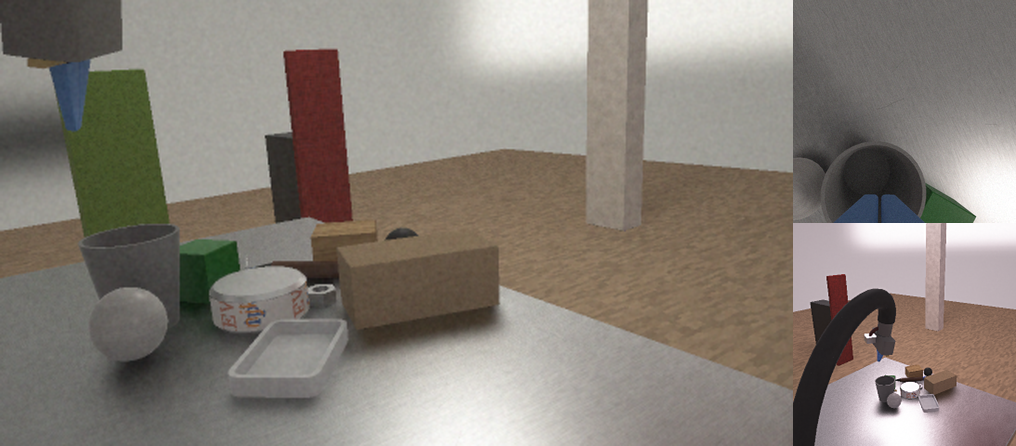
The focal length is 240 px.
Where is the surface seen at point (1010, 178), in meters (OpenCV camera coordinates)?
(0.126, 0.081, 0.301)

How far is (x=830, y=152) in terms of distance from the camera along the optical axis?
25.3 cm

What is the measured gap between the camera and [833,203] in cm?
19.1

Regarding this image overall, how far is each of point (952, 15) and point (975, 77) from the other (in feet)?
0.259

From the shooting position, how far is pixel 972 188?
0.290 m

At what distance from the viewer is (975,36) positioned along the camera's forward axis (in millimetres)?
297

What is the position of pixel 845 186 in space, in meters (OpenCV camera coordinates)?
(-0.062, 0.079, 0.244)

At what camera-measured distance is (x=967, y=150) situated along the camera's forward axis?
0.951 feet

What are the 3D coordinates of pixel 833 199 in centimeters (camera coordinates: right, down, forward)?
(-6.0, 7.4, 19.4)

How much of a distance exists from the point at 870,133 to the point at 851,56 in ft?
0.294

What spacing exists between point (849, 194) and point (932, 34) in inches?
7.97

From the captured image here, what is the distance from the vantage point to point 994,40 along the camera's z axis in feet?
0.993

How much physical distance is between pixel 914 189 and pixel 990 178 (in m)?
0.132

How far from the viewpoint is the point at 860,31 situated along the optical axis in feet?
0.871

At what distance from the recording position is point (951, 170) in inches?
11.20

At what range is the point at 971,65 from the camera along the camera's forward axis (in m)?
0.295
